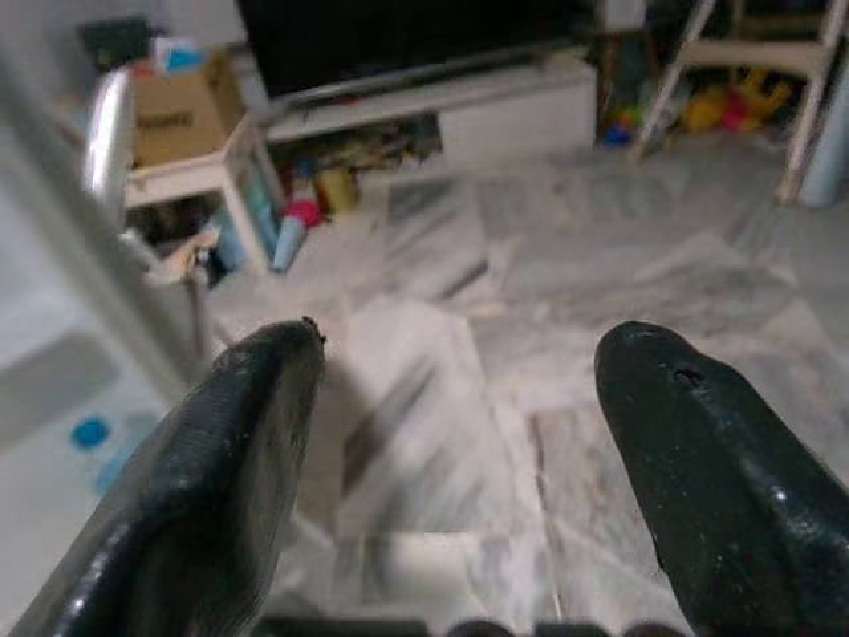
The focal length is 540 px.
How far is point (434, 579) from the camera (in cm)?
87.4
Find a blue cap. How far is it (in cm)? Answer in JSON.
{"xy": [93, 430], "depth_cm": 51.4}
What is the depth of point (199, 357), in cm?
58.8
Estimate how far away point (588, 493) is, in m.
0.947
